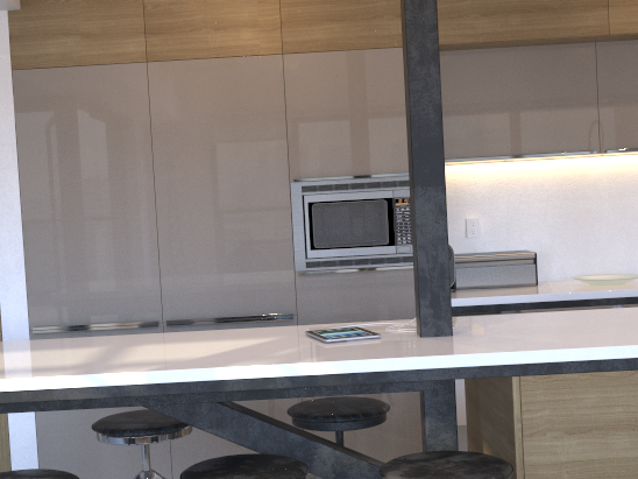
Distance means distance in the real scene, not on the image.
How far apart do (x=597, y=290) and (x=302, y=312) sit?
1.32 metres

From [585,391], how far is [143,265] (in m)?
2.30

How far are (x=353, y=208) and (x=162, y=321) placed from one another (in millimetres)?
990

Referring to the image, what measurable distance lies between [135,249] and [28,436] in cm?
97

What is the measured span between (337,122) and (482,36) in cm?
74

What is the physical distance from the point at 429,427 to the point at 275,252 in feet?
5.12

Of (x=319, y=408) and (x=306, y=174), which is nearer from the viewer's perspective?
(x=319, y=408)

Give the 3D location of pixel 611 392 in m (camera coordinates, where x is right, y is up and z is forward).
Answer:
(0.81, -0.42, 2.88)

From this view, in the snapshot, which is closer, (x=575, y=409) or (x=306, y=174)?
(x=575, y=409)

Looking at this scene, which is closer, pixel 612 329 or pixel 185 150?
pixel 612 329

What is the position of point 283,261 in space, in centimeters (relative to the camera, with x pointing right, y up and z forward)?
(-16, -10, 459)

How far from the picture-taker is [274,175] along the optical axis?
15.0 ft

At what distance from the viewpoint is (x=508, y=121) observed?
480cm

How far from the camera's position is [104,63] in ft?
14.9

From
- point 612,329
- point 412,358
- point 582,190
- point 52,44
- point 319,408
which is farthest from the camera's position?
point 582,190

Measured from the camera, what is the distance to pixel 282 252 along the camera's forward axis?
4595mm

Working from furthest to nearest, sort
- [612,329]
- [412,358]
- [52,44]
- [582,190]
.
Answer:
[582,190] → [52,44] → [612,329] → [412,358]

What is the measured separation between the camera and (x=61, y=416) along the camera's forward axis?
4594 millimetres

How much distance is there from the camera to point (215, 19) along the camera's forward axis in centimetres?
454

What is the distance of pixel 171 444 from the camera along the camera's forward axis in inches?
182

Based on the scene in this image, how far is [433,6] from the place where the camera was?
3.17m

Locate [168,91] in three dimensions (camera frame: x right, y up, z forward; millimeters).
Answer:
(-668, 654, 4546)

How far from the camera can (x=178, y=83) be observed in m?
4.55
